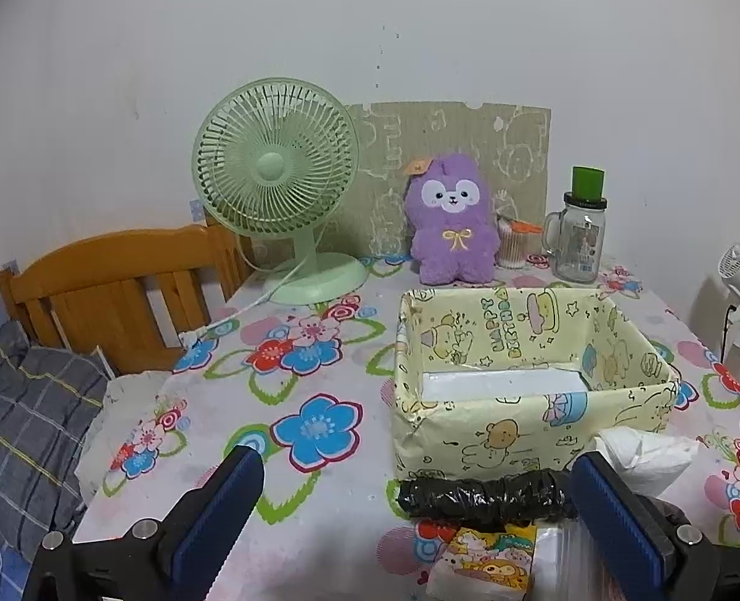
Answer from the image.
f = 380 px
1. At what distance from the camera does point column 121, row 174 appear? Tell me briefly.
About 66.9 cm.
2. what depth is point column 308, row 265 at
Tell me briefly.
60.2 cm, roughly.
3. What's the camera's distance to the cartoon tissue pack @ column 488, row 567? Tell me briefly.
Close to 15.3 cm.
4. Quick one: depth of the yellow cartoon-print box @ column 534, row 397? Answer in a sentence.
That's 19.6 cm.
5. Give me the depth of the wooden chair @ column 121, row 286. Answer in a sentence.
It's about 75.6 cm away.
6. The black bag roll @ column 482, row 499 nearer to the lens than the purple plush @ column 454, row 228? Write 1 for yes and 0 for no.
1
